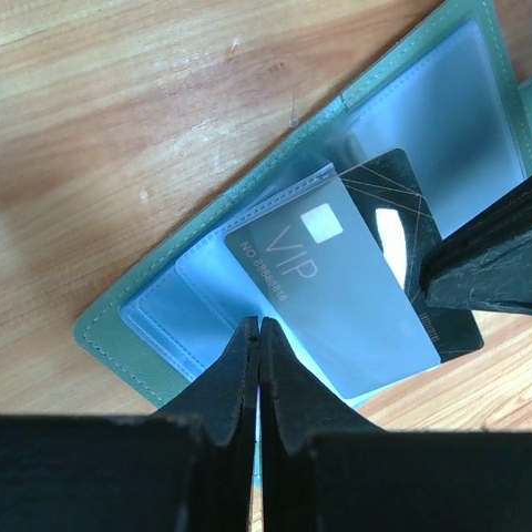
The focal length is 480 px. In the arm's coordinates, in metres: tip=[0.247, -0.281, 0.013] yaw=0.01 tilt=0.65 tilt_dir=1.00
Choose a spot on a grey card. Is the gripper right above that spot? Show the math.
Grey card: pixel (307, 252)
Going straight down, the gripper lands at: (250, 318)
Offset right in the image ≈ 0.012 m
Offset up in the image ≈ 0.025 m
Image right, in the arm's axes = (cos(yaw), sin(yaw)) = (cos(0.01), sin(0.01)) = (1.000, 0.010)
Image up, in the arm's axes = (-sin(yaw), cos(yaw)) = (-0.010, 1.000)
Move = offset right × image right + offset up × image up = 0.012 × (1.000, 0.010) + 0.025 × (-0.010, 1.000) = (0.012, 0.025) m
New position = tip + move = (0.247, -0.281) + (0.012, 0.025) = (0.259, -0.256) m
Distance to move = √(0.012² + 0.025²) = 0.028 m
Lined up (within 0.02 m)? 0.028 ≥ 0.02, so no
